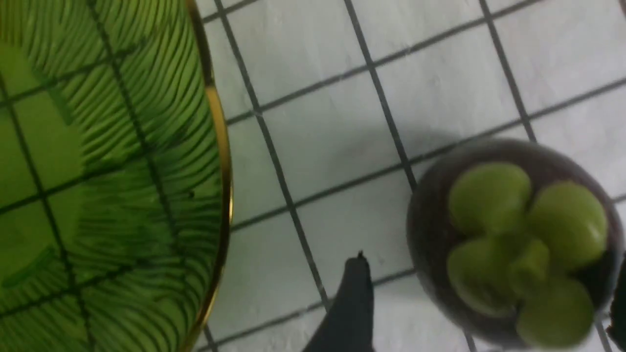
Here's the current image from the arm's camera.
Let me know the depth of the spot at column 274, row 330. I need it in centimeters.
approx. 17.9 centimeters
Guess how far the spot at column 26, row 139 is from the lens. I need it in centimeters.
approx. 18.6 centimeters
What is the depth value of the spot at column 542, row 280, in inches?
approx. 4.4 inches
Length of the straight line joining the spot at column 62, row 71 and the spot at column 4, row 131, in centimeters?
approx. 3.6 centimeters
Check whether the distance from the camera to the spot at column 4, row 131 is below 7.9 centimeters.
nope
